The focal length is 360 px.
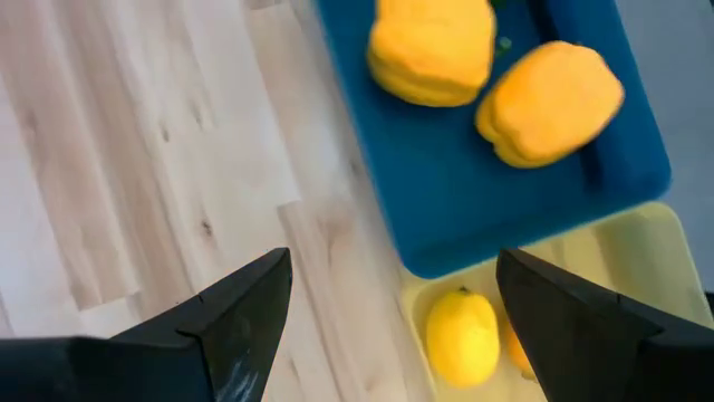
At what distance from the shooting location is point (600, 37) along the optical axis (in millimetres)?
245

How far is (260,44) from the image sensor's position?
0.900 ft

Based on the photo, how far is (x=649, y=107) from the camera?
22.9cm

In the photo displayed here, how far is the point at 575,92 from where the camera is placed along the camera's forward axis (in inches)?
8.60

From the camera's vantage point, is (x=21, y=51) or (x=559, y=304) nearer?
(x=559, y=304)

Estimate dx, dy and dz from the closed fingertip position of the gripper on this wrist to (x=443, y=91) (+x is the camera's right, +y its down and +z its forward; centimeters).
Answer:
(4.2, -9.3, 12.6)

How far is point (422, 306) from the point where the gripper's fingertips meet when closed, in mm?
181

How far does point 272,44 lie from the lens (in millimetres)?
275

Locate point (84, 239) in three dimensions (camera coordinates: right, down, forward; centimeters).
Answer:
(-20.0, 2.4, 25.6)

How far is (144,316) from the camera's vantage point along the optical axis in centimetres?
25.8

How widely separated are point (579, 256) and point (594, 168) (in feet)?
0.235

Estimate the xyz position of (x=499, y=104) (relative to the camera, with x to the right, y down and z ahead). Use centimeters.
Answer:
(8.9, -6.6, 23.4)

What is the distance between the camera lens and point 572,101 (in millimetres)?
219

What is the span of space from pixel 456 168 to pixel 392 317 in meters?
0.126

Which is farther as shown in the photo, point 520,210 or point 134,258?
point 520,210

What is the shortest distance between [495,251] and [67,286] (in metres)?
0.294

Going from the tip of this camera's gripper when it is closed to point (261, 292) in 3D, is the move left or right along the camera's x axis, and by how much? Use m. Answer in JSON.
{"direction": "left", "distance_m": 0.034}

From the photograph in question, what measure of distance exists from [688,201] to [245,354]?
1613 mm

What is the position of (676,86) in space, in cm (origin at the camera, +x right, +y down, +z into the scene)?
(107.5, -40.7, 122.7)

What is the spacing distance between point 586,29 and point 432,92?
12.4cm

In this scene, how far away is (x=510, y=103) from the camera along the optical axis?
0.230 m

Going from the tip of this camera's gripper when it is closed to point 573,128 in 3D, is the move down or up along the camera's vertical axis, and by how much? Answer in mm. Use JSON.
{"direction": "up", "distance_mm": 66}

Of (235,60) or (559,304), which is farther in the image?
(235,60)

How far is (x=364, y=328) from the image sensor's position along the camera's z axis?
273 mm

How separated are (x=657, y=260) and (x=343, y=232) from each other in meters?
0.224
